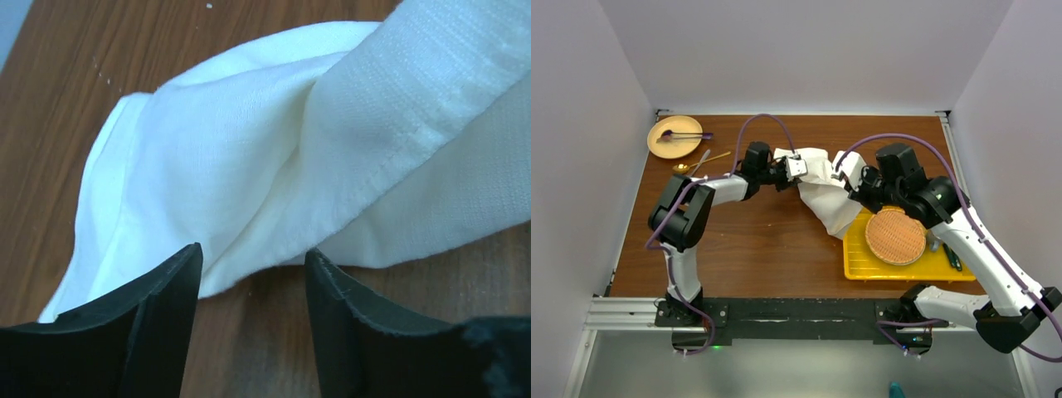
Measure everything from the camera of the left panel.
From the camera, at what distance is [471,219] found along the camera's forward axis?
0.398 feet

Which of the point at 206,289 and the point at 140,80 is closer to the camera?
the point at 206,289

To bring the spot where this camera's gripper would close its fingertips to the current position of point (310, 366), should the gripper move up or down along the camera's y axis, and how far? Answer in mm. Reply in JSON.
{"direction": "down", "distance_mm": 69}

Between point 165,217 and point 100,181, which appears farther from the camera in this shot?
point 100,181

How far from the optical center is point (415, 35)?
89 mm

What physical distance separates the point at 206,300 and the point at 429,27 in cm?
18.7

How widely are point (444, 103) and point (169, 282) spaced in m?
0.096

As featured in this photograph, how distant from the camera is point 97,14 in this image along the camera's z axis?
12.47 inches

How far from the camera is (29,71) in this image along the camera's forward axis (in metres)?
0.320

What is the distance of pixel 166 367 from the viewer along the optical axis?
0.099 metres

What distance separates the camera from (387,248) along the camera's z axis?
6.04 inches

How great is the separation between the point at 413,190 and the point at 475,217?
0.97 inches

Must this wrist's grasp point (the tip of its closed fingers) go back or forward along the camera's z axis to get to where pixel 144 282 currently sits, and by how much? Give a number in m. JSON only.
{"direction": "back", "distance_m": 0.049}

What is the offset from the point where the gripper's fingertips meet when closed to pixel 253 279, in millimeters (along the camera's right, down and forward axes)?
(-3, 25, 57)

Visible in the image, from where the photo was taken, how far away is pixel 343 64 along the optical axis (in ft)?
0.348

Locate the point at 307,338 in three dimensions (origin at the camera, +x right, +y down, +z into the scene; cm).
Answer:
(2.1, 7.9, 18.8)

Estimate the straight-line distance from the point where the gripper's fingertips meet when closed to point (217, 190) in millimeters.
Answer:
36

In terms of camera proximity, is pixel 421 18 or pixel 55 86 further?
pixel 55 86

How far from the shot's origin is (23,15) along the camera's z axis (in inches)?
13.72

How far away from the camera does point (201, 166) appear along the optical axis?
157 mm

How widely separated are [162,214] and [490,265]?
0.184 m

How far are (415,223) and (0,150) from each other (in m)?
0.358

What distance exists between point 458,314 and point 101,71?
0.336 m

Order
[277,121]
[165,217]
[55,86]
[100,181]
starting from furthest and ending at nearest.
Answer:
1. [55,86]
2. [100,181]
3. [165,217]
4. [277,121]

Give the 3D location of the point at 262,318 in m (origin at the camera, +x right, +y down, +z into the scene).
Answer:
(-0.005, 0.072, 0.197)

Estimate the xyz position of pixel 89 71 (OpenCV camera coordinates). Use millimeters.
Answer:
(-168, -122, 298)

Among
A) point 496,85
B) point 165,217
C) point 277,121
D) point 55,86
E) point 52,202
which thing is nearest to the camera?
point 496,85
